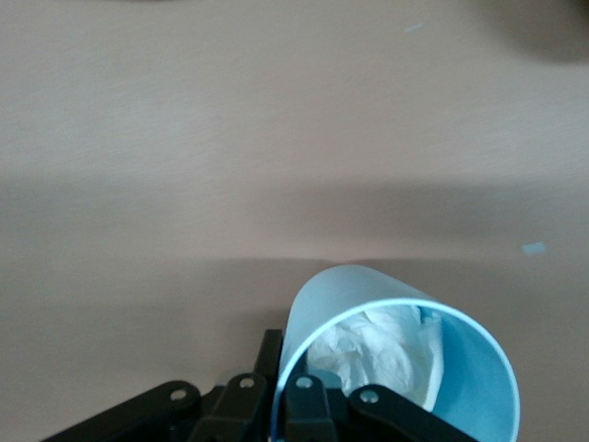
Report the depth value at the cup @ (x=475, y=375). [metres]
0.146
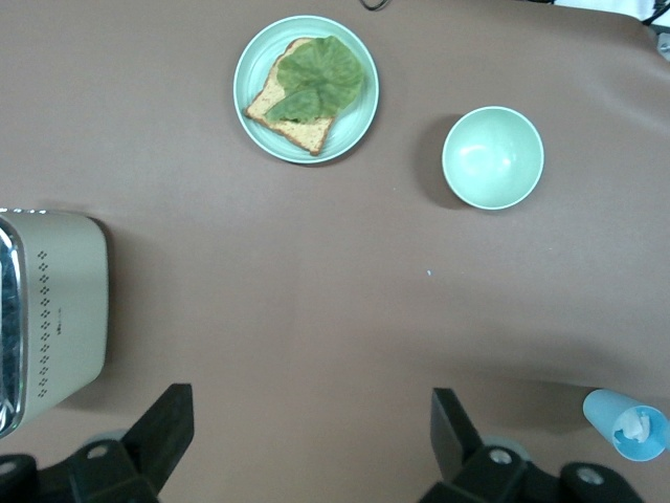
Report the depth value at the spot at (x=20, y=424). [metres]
0.450
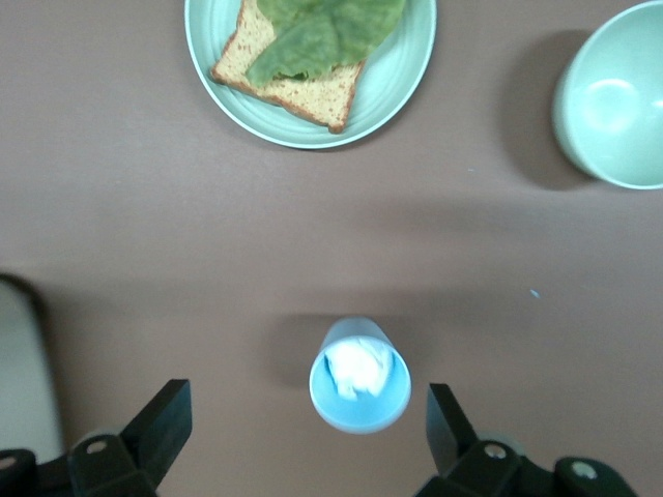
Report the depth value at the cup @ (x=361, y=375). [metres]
0.342
